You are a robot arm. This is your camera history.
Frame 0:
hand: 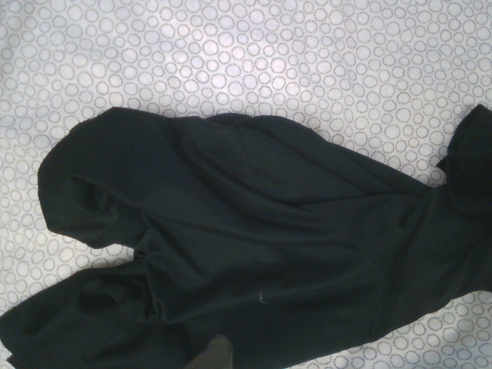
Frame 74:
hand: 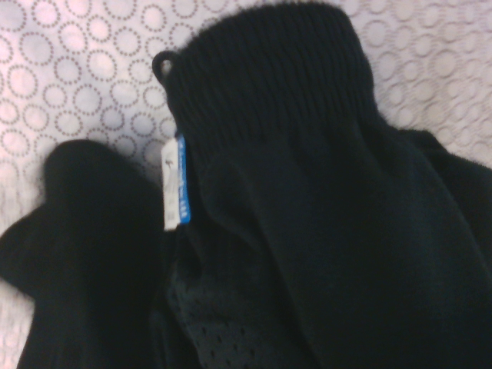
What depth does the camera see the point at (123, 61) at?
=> Roughly 23.6 cm.
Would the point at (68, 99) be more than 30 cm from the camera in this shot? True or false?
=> False.
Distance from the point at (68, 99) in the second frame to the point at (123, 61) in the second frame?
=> Roughly 3.4 cm.
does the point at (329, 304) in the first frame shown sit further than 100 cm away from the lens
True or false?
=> False.
